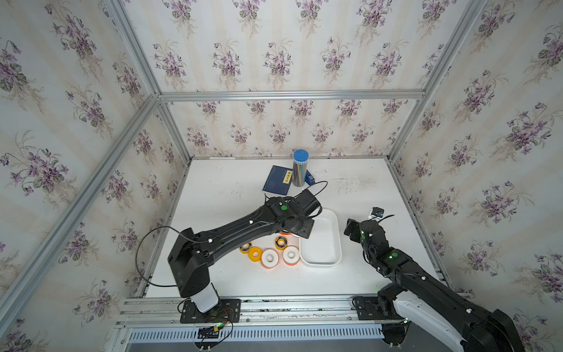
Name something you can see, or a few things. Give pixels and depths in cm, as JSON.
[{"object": "orange tape roll", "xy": [269, 257], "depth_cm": 86.4}, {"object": "aluminium mounting rail", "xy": [311, 311], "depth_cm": 76.0}, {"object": "plain yellow tape roll", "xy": [255, 253], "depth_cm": 87.8}, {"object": "orange tape roll", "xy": [291, 253], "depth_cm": 87.5}, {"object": "yellow black tape roll", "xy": [281, 243], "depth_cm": 90.4}]
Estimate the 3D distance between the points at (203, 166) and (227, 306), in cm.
72.2
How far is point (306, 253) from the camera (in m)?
0.877
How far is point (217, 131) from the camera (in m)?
1.145
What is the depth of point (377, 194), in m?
1.090
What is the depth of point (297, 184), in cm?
108.8
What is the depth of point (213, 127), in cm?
112.0
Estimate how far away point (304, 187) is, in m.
1.108
